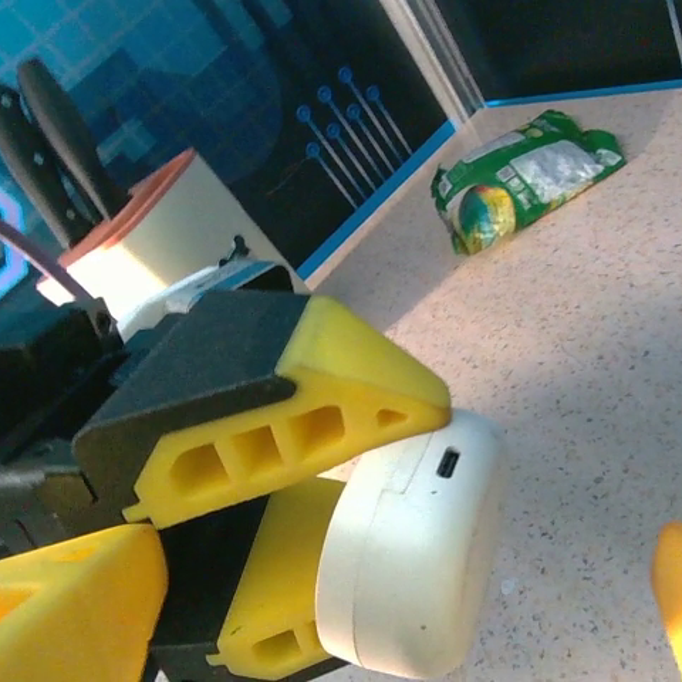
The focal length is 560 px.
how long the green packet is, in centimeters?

15.9 centimeters

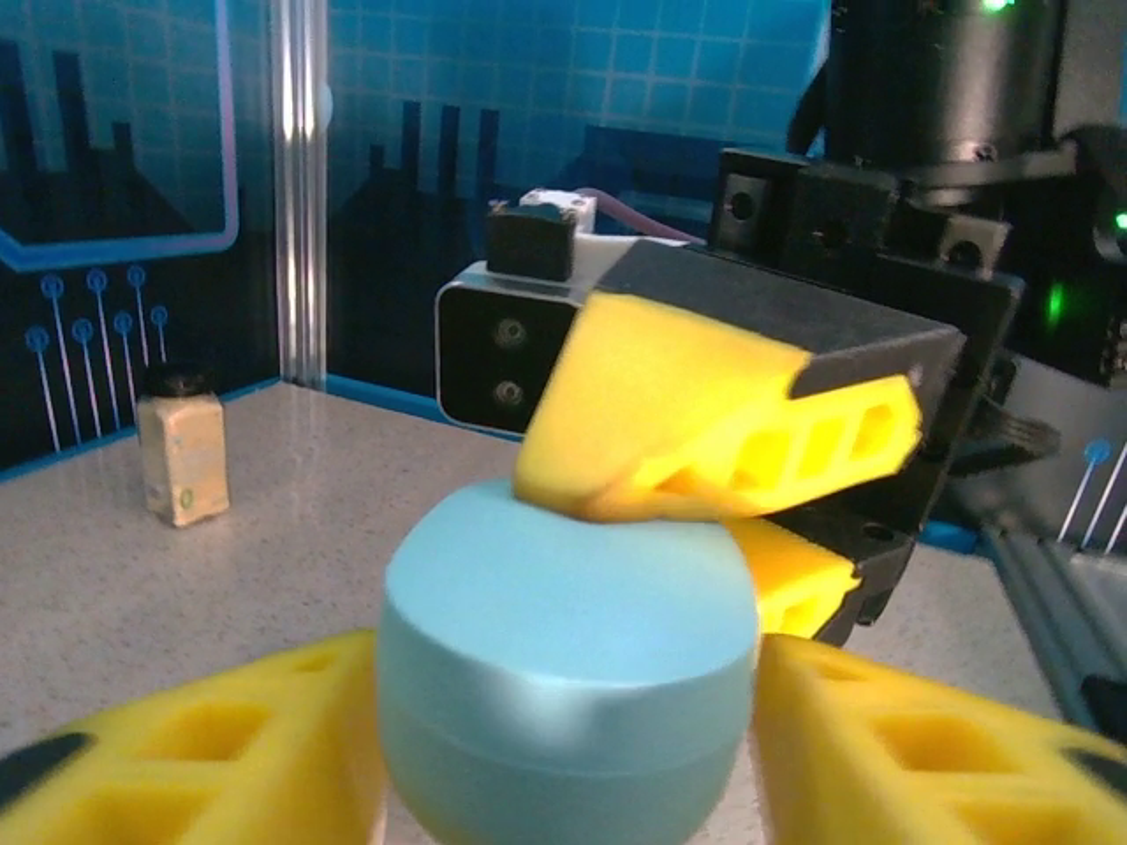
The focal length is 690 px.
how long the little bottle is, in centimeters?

11.1 centimeters

